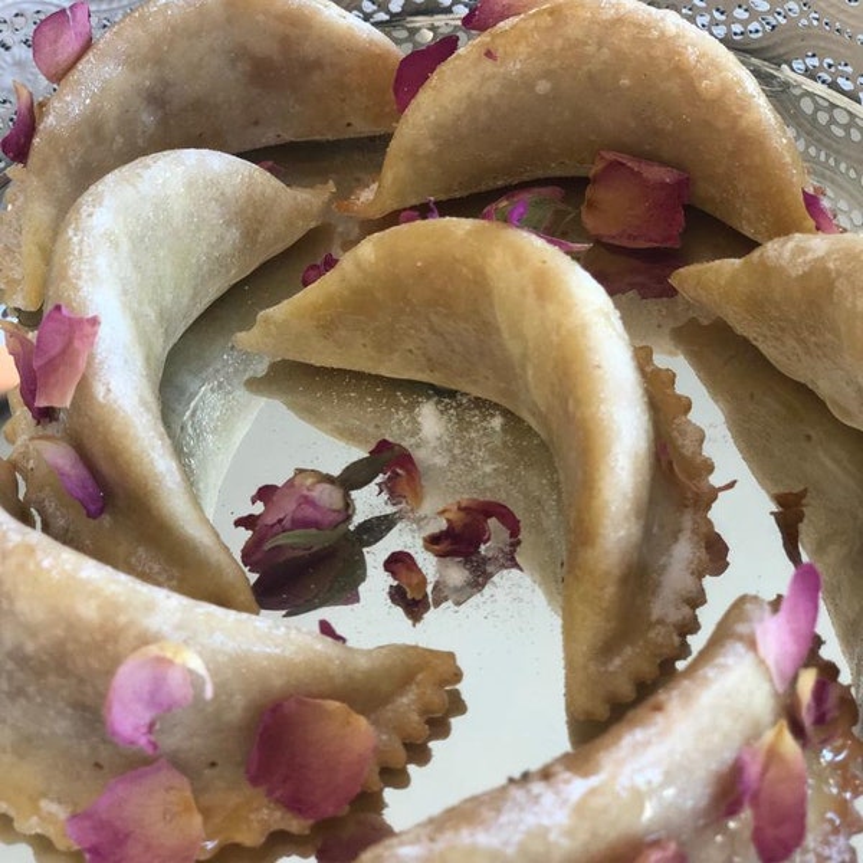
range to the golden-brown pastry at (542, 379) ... 31 centimeters
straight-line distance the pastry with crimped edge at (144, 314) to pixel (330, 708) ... 9 centimeters
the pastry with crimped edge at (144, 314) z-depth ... 34 centimeters
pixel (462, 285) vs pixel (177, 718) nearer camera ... Pixel (177, 718)
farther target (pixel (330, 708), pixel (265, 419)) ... Pixel (265, 419)
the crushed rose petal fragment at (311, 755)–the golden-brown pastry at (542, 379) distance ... 7 centimeters
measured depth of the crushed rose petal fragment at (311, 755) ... 28 centimeters
